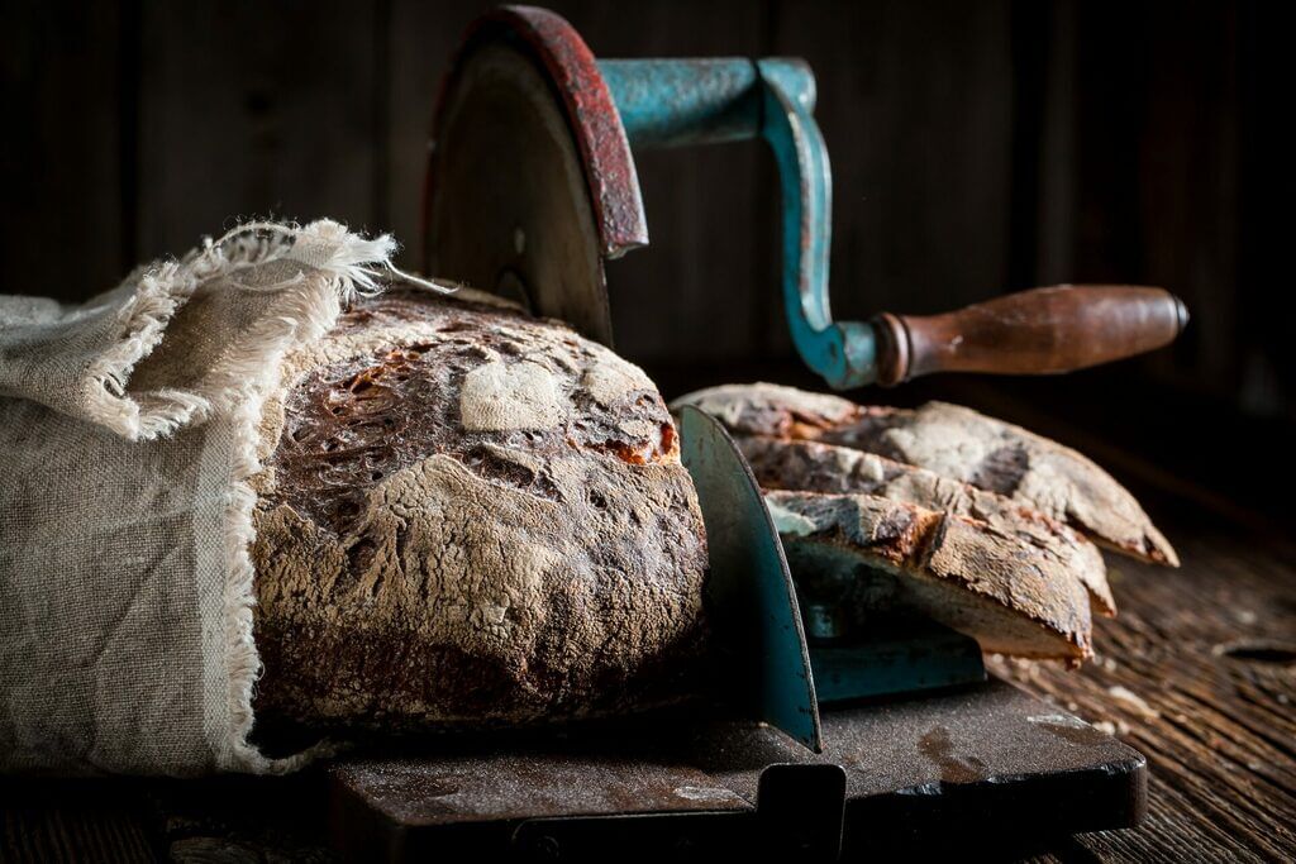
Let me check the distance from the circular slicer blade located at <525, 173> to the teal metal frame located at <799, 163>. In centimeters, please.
10.6cm.

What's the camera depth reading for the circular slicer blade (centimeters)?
78.3cm.

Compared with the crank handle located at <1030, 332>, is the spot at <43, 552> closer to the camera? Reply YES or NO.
YES.

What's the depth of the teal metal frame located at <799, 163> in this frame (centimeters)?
82.3cm.

